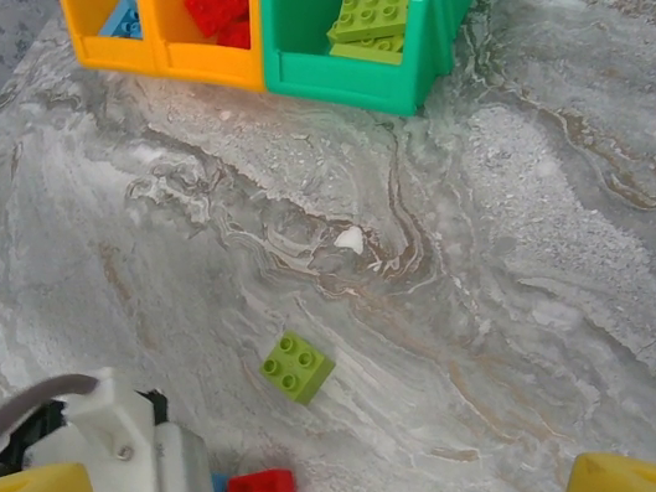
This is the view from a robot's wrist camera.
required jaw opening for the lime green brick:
3.6 cm
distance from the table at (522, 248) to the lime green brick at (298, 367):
14.8 cm
